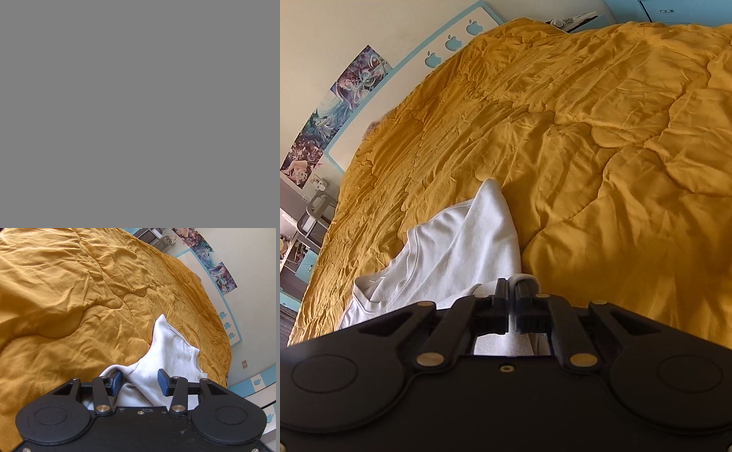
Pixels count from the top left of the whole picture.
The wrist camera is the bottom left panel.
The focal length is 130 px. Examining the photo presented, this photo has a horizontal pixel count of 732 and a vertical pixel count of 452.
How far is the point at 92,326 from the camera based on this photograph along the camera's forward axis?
15.5cm

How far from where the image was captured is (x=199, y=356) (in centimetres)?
45.8

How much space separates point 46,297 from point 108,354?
101 mm

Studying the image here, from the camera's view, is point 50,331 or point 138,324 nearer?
point 50,331

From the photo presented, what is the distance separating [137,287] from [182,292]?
2.740 feet

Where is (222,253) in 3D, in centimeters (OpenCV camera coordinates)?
(112.0, -120.1, 122.1)

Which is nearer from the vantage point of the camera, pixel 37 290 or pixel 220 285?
pixel 37 290

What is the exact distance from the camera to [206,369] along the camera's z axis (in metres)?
0.494

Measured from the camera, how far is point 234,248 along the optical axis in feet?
3.588

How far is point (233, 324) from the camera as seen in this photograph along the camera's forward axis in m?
1.525

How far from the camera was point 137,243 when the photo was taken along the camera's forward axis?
60.2cm

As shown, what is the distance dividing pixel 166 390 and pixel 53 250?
0.237 m

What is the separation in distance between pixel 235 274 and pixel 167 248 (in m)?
1.050

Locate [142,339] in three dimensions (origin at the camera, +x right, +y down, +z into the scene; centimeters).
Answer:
(0.1, -0.2, 23.6)

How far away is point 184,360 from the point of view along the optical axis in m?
0.347

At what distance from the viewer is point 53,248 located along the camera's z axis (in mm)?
127

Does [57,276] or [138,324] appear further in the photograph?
[138,324]

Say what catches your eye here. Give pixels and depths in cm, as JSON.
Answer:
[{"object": "wrinkled mustard-yellow quilt", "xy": [72, 300], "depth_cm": 13.5}]
